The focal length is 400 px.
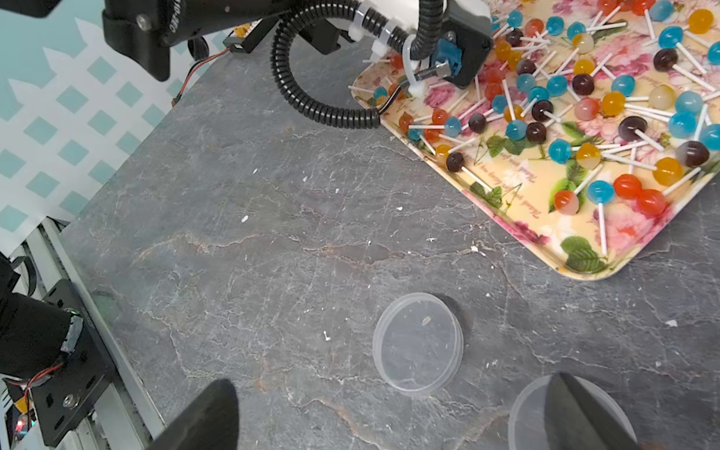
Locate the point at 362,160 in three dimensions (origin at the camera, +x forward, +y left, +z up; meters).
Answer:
(0.365, -0.004, 0.057)

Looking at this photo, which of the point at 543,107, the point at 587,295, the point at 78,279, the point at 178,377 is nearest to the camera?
the point at 587,295

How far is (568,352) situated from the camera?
0.211 meters

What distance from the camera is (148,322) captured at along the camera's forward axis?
0.401m

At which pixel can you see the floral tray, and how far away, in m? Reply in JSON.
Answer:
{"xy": [581, 253], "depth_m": 0.227}

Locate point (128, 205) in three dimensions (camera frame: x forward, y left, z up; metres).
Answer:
(0.547, 0.303, 0.026)

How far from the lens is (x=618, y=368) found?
0.645ft

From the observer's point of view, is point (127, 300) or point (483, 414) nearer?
point (483, 414)

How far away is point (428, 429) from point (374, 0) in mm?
220

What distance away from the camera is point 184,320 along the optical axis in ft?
1.233

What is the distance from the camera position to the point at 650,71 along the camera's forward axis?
0.254 metres

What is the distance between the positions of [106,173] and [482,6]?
699 millimetres

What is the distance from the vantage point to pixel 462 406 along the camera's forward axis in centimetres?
22.6

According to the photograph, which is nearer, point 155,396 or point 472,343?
point 472,343

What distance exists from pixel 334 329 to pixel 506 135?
185 millimetres

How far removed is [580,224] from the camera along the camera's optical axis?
234 mm

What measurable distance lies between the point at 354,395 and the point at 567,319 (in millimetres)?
136

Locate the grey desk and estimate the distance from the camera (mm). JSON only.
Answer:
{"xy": [258, 239], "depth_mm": 381}

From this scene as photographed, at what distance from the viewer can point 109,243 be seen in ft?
1.705
